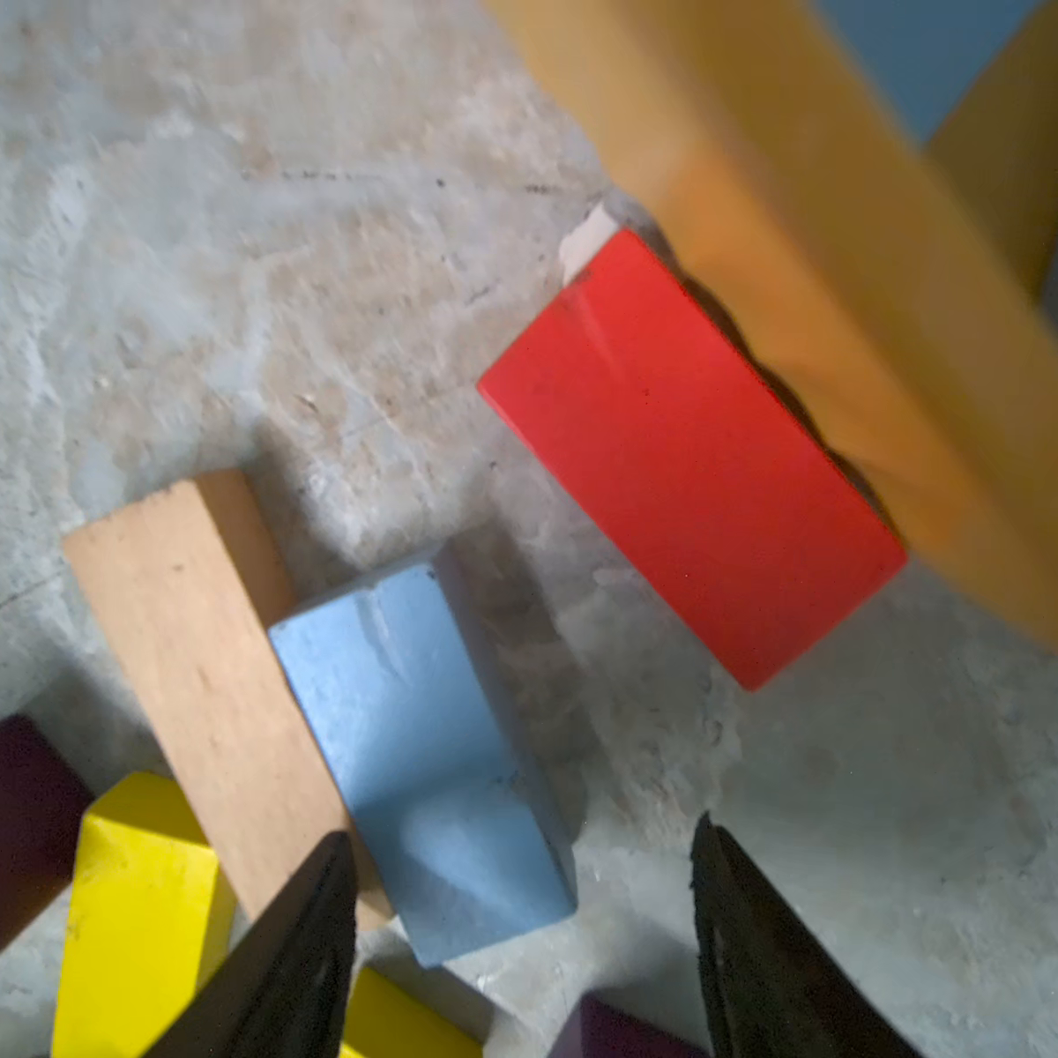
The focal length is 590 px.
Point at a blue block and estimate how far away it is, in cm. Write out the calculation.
Location: (388, 659)
Edge pixels: (356, 582), (501, 939)
Size in pixels = √((501 − 356)² + (939 − 582)²) = 385 px
Actual size ≈ 6.0 cm
Depth = focal length × actual size / size in pixels = 590 × 6.0 / 385 = 9.2 cm
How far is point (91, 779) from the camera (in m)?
0.12
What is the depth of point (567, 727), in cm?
10.7
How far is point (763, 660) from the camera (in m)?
0.09
